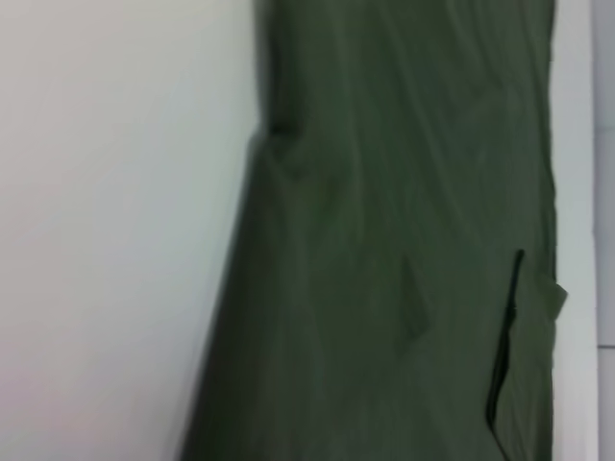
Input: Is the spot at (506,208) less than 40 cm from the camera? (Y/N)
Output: N
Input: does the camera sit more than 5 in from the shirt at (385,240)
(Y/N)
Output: Y
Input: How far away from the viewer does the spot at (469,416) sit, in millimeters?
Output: Approx. 403 mm
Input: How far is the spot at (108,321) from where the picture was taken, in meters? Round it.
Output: Approx. 0.17 m
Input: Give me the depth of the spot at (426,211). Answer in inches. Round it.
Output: Approx. 14 in
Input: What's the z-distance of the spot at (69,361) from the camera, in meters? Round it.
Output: Approx. 0.16 m
